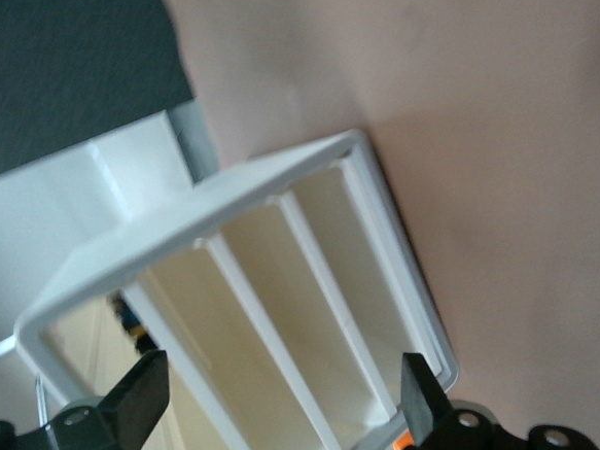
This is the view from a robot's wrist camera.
The camera sees the spot at 570,423 at a depth of 31.1 centimetres.
The spot at 463,241 sits 31.4 centimetres from the camera.
Measured from the camera, the spot at 148,313 is 28.3 centimetres away.
Seen from the camera, the spot at 568,367 lies at a depth of 28.3 centimetres.
In this photo, of the spot at 396,434 and the spot at 66,280, the one closer to the camera is the spot at 66,280.
Seen from the camera, the spot at 410,113 lies at a depth of 29.6 centimetres.
